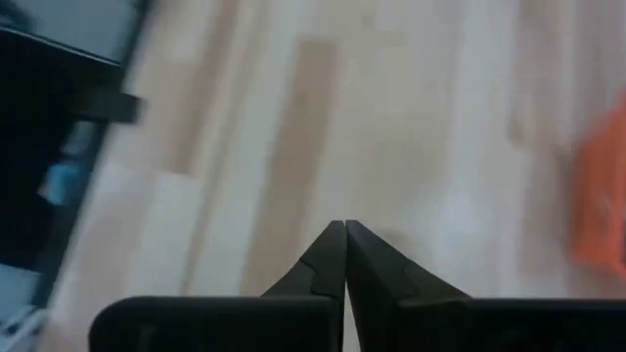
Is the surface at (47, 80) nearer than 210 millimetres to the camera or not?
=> no
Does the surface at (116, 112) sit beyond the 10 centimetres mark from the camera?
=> yes
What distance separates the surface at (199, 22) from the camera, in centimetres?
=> 28.7 centimetres from the camera.
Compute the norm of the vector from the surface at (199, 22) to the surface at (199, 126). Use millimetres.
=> My estimate is 102 millimetres.
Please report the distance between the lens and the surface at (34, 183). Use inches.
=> About 10.4 inches.
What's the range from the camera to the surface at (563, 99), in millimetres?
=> It's roughly 242 millimetres from the lens.
